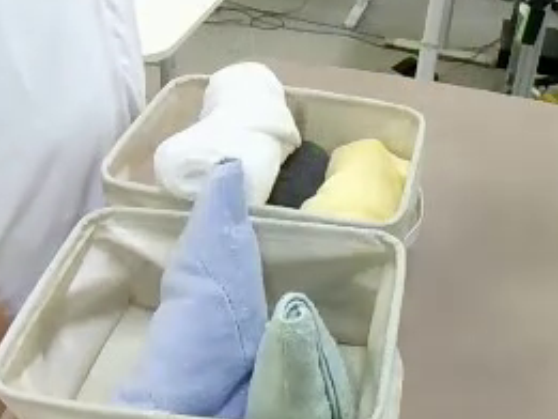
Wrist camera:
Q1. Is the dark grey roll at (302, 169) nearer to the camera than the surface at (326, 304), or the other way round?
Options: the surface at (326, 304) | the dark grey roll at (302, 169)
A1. the surface at (326, 304)

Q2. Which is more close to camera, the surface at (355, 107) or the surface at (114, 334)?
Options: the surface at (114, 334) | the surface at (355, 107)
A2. the surface at (114, 334)

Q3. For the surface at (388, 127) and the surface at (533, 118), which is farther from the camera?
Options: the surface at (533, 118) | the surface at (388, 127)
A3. the surface at (533, 118)

